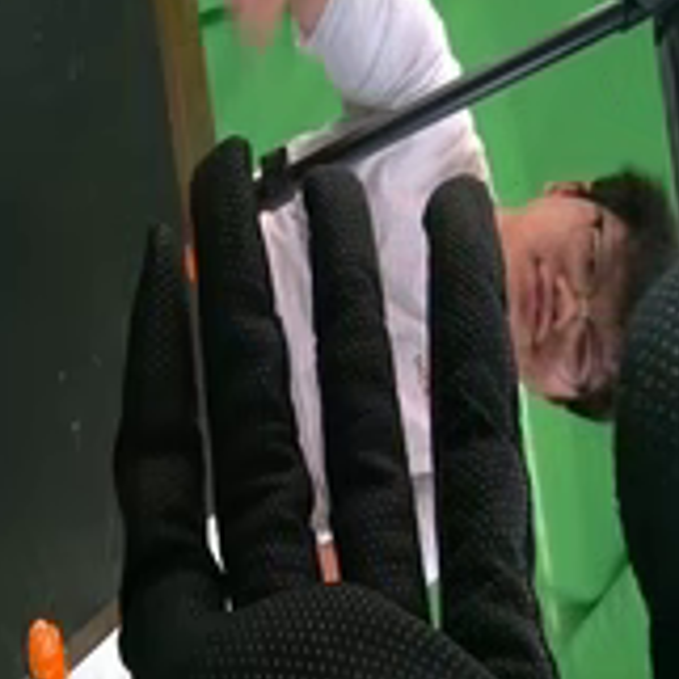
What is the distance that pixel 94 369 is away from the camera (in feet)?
0.777

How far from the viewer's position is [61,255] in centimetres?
22.4

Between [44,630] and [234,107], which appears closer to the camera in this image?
[44,630]

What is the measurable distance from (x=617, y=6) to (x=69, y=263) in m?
0.535

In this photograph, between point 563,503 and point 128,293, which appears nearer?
point 128,293

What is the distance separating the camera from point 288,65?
1.430 m

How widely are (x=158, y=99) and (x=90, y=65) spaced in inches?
3.80

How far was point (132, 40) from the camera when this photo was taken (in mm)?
348

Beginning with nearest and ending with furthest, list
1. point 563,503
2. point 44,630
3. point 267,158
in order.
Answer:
1. point 44,630
2. point 267,158
3. point 563,503

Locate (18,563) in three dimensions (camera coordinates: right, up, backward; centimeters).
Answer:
(-11.9, -4.6, -17.0)

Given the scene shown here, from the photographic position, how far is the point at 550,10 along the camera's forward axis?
4.495 ft

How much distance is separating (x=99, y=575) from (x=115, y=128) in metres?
0.164

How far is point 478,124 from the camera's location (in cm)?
146.9

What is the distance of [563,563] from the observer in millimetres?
1343

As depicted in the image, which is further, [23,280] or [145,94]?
[145,94]

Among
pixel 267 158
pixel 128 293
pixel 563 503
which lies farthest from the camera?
pixel 563 503

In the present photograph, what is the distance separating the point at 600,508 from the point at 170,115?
4.406 ft

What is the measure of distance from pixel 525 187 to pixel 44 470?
4.786ft

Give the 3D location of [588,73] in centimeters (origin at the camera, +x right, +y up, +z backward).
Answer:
(73.9, 44.3, -144.7)

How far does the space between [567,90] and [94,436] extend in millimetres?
1525

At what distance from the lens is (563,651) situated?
1.319m

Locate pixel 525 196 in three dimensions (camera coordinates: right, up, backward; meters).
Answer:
(0.555, 0.241, -1.450)

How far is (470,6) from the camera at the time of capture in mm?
1386
